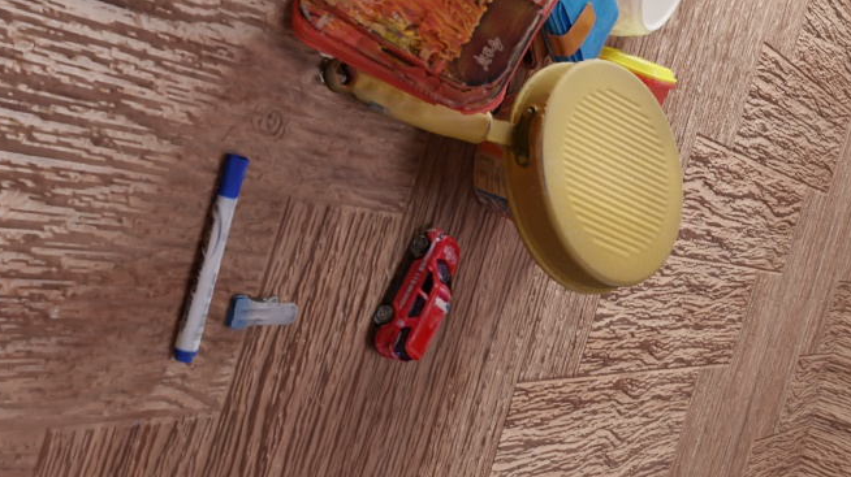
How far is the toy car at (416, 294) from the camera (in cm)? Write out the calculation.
Endpoints: (450, 235), (388, 358)
Physical size ≈ 12.1 cm
Size in the image = √((450 − 388)² + (358 − 235)²) = 138 px
Focal length ≈ 1190 px
Distance from the camera = focal length × physical size ÷ size in the image = 1190 × 12.1 ÷ 138 = 104.3 cm
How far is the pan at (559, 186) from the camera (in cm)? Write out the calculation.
Endpoints: (337, 61), (607, 293)
Physical size ≈ 28.8 cm
Size in the image = √((607 − 337)² + (293 − 61)²) = 356 px
Distance from the camera = focal length × physical size ÷ size in the image = 1190 × 28.8 ÷ 356 = 96.3 cm
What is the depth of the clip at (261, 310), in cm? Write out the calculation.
Endpoints: (226, 313), (298, 313)
Physical size ≈ 5.3 cm
Size in the image = 298 − 226 = 72 px
Distance from the camera = focal length × physical size ÷ size in the image = 1190 × 5.3 ÷ 72 = 87.6 cm
